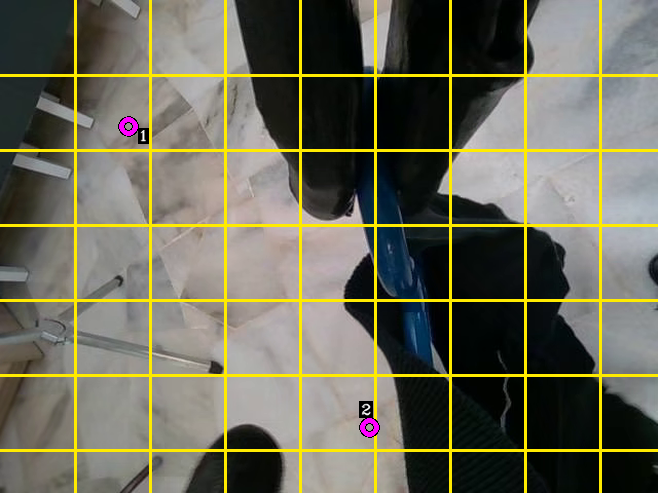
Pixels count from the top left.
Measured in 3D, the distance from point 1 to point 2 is 969 millimetres.
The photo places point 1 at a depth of 1091 millimetres.
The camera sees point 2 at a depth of 763 millimetres.
